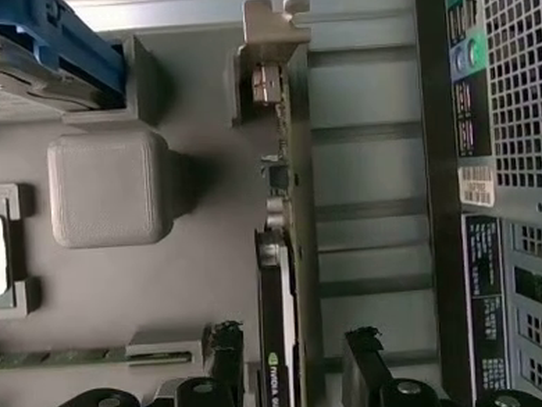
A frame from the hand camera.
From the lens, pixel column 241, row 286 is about 11 inches away.
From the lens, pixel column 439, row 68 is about 10 inches away.
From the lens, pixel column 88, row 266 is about 11 inches away.
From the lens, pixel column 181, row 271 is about 11 inches away.
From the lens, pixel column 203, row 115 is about 11 inches away.
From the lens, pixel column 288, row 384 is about 8 inches away.
